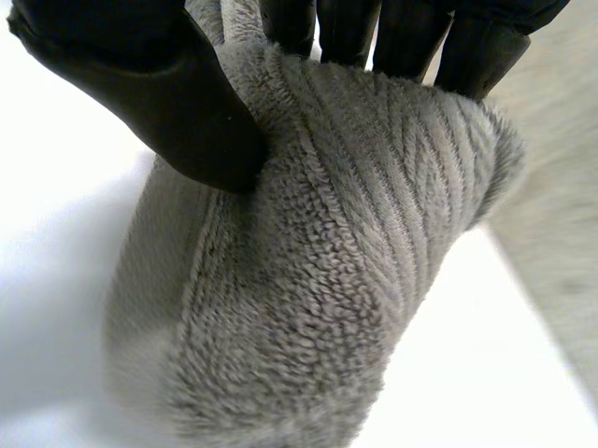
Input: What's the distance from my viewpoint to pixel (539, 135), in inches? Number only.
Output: 25.4
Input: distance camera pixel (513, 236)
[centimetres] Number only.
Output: 65.8
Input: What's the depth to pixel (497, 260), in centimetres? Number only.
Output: 66.9
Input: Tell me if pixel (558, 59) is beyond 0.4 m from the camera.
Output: Yes.
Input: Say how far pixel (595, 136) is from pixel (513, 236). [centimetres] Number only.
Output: 20.2
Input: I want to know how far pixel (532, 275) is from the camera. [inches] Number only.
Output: 25.0
